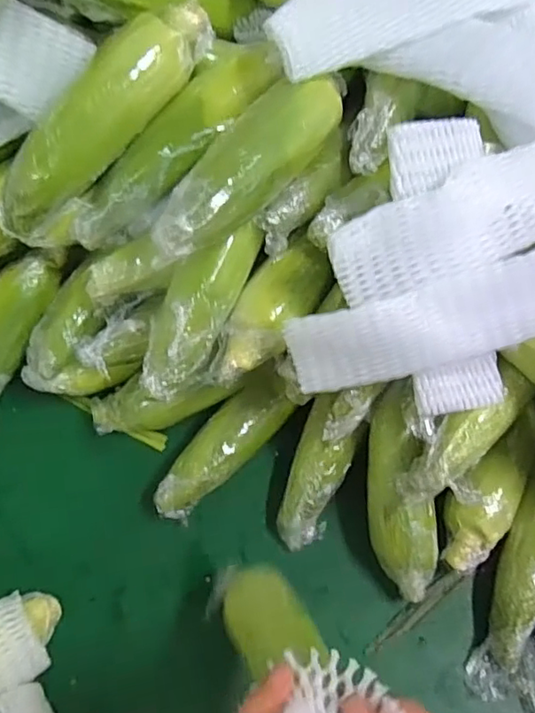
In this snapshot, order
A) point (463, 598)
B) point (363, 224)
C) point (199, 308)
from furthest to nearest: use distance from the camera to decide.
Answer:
1. point (463, 598)
2. point (199, 308)
3. point (363, 224)

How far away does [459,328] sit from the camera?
399mm

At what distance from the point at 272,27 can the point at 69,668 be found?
52.4 cm

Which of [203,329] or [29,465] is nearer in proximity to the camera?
[203,329]

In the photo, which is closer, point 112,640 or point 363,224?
point 363,224

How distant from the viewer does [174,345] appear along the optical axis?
0.45 m

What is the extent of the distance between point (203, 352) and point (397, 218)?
0.18m

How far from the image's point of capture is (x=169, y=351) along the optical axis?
0.44 m

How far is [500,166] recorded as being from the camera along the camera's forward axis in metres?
0.39

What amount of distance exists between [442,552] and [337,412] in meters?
0.16

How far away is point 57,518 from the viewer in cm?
53.1

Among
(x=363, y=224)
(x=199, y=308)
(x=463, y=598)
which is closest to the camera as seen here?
(x=363, y=224)

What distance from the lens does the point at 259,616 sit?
39.6 centimetres

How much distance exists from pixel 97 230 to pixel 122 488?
233mm

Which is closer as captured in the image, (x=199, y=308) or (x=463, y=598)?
(x=199, y=308)

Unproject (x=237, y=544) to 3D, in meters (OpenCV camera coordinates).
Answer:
(-0.026, 0.170, 0.523)

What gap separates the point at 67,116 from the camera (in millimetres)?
432

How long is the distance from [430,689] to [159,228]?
0.43 meters

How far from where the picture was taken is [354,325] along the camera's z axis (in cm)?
40.4

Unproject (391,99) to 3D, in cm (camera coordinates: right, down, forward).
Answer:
(10.2, -21.0, 46.4)

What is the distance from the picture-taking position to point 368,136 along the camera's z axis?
0.46m

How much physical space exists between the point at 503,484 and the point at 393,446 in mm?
110

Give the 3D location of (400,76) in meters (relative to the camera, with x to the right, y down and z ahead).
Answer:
(0.107, -0.225, 0.455)
